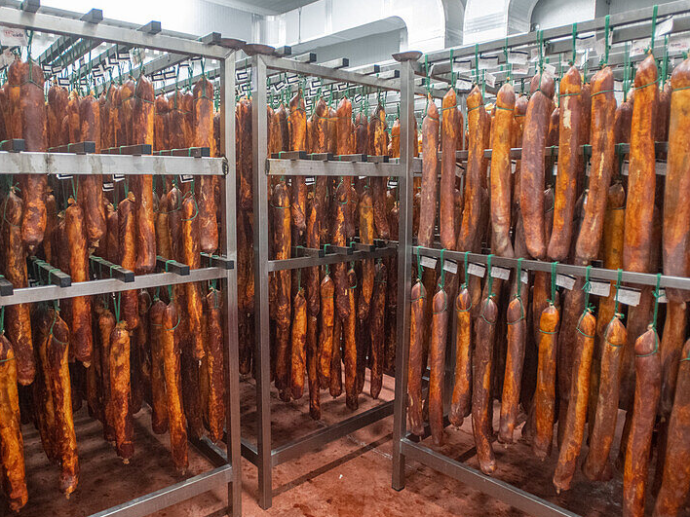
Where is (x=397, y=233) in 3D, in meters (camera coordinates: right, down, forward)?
(0.43, -0.21, 4.58)

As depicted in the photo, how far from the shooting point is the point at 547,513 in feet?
9.13

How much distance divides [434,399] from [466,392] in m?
0.24

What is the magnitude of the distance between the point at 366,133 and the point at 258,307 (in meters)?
1.82

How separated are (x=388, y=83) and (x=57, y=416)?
2982 mm

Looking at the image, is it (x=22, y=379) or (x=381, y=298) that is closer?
(x=22, y=379)

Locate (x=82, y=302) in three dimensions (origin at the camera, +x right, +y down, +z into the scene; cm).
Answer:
(-132, 22, 264)

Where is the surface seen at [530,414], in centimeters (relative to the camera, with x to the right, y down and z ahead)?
(98, 83, 297)

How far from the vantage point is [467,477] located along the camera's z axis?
10.2ft

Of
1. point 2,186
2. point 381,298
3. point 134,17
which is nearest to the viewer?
point 2,186

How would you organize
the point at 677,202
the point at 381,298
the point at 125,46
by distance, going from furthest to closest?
1. the point at 381,298
2. the point at 125,46
3. the point at 677,202

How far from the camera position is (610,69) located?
7.84 feet

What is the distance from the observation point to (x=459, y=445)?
4140mm

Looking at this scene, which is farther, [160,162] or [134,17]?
[134,17]

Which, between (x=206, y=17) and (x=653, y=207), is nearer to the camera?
(x=653, y=207)

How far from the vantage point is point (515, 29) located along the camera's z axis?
609 cm

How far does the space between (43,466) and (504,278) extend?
3284mm

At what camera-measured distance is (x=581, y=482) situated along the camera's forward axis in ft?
12.1

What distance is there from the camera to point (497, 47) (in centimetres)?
276

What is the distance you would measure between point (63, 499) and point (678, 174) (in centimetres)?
371

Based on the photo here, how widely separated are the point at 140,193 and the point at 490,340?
196 cm

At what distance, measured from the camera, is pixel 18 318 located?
243cm

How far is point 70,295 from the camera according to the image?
2.40 m
